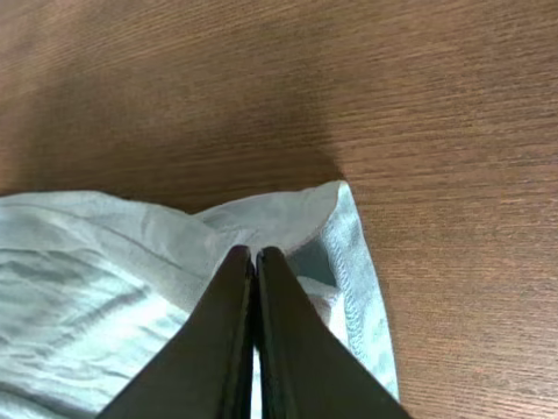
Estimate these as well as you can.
Give the depth of the point at (457,326) relative to the camera. Report lengths in inches. Answer: 6.8
Give the depth of the point at (502,200) relative to the camera. Report lengths in inches. Answer: 6.4
Give the depth of the point at (190,246) relative to the camera. Report lengths in inches. Answer: 8.7
Give the depth of the point at (505,32) relative to the camera. Report lengths in inches. Answer: 6.4
Give the depth of the point at (78,238) relative to the camera. Report lengths in inches. Answer: 10.3
Give the depth of the point at (48,260) relative to the camera. Report lengths in inches. Answer: 11.0
Length of the straight line joining the point at (190,246) and the point at (502,200), in inches? Answer: 6.3
The point at (276,170): less than 20 in from camera? Return a boolean. Answer: True
